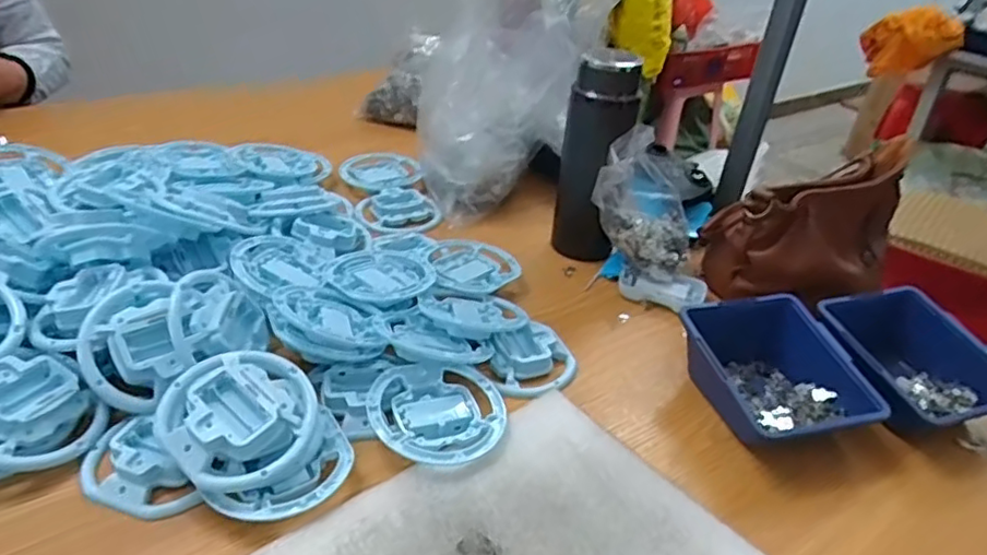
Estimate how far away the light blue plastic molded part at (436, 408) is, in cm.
51.5
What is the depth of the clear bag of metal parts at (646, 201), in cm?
70.9
